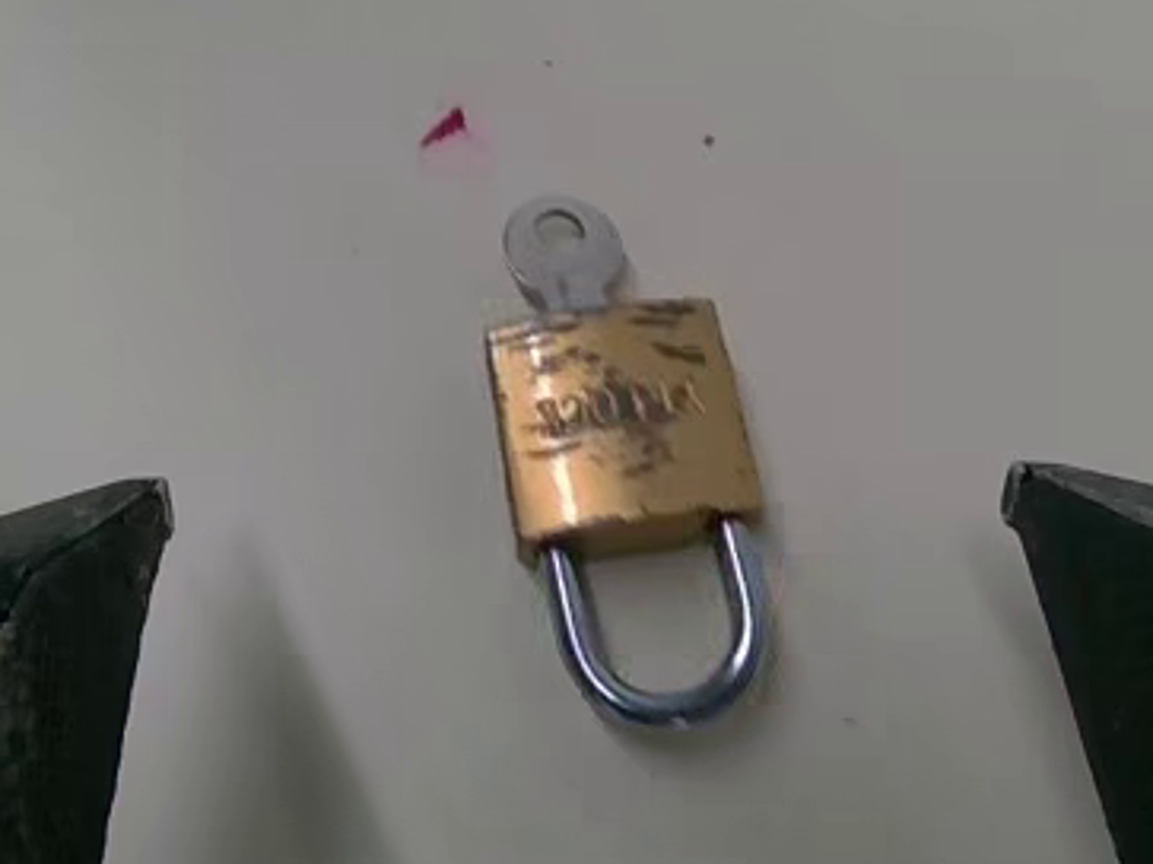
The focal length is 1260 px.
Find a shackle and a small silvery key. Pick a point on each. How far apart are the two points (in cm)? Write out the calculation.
Shackle: pixel (659, 627), depth ≈ 11.4 cm
Small silvery key: pixel (560, 243), depth ≈ 13.2 cm
Difference in the image plane ≈ 3.8 cm
Depth difference = 13.2 − 11.4 = 1.8 cm
Total distance = √(difference in the image plane² + depth difference²) = √(3.8² + 1.8²) = 4.2 cm
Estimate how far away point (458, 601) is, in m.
0.116
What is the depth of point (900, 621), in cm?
11.2
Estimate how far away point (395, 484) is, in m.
0.121
